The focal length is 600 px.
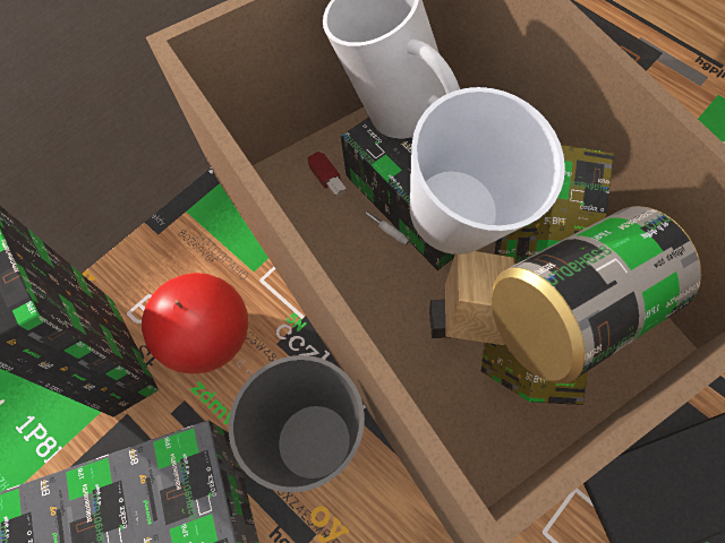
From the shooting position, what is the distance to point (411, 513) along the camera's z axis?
442mm

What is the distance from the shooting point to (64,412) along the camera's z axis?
0.488m

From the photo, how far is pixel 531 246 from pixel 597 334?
0.321 ft

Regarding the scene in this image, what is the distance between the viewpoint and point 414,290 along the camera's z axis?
0.510 meters

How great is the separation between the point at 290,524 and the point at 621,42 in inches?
22.04

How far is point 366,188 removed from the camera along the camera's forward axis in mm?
533

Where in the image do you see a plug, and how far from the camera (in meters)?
(389, 230), 0.526 meters

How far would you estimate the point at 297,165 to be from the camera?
0.567m

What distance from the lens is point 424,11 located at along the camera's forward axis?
0.417 meters

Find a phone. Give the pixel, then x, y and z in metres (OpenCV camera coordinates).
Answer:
(696,481), at (0.246, 0.155, 0.430)

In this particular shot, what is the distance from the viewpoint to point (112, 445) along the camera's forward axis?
475 millimetres

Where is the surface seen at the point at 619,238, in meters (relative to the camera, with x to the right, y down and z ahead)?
(0.149, -0.020, 0.342)

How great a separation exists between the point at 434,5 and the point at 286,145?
18.4 cm

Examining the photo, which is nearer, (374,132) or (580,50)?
(580,50)

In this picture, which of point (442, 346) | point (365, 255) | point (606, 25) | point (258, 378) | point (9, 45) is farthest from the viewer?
point (9, 45)

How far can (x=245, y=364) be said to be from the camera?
0.495 metres

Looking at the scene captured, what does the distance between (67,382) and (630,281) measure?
0.353 m

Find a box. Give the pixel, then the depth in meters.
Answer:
[32, 309], 0.331 meters

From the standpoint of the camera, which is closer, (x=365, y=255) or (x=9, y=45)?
(x=365, y=255)

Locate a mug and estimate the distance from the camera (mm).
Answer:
[389, 60], 415 mm

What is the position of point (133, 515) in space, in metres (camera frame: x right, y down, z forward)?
(-0.143, 0.153, 0.388)
